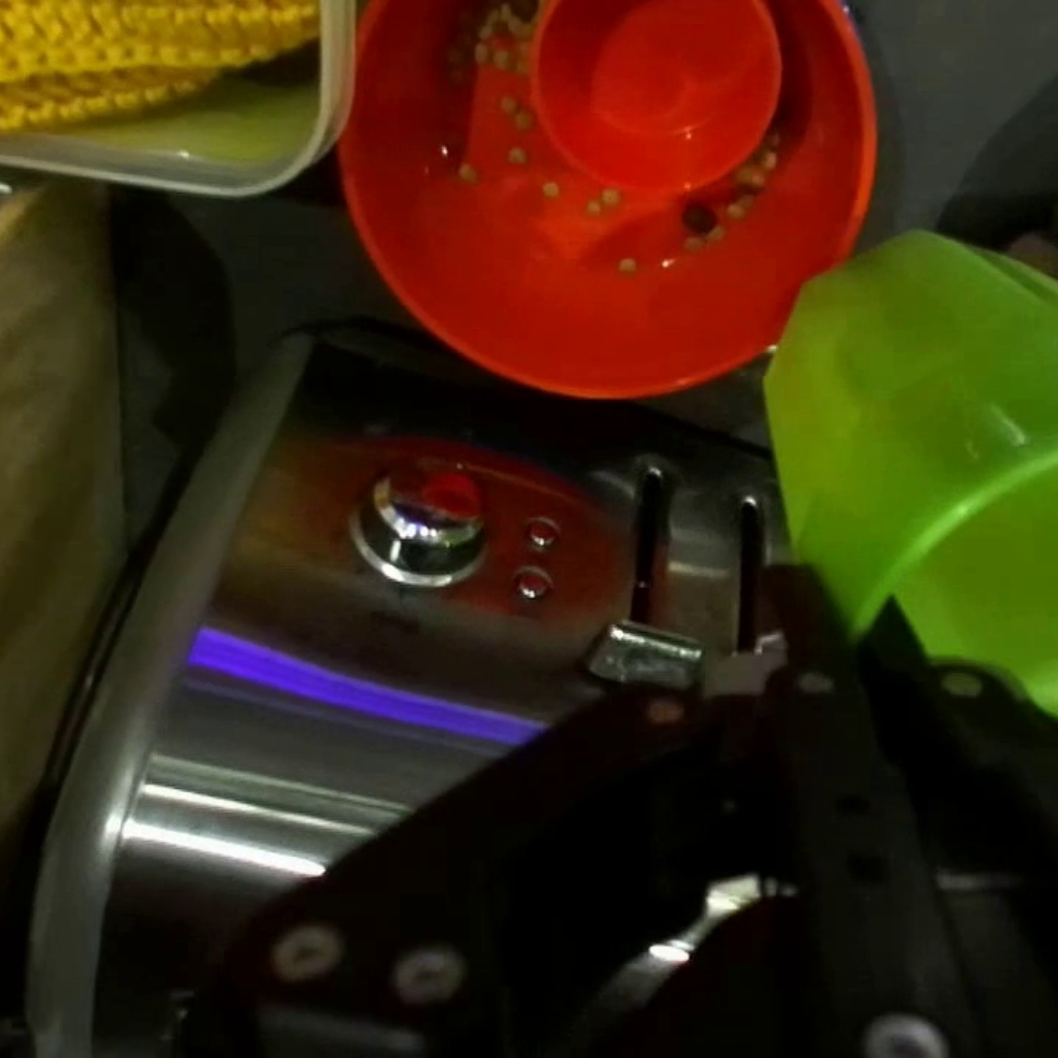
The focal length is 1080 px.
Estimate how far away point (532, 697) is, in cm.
29.0
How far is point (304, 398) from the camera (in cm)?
32.4
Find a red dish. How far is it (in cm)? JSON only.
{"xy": [598, 306], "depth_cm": 34.3}
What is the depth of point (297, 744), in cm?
26.6
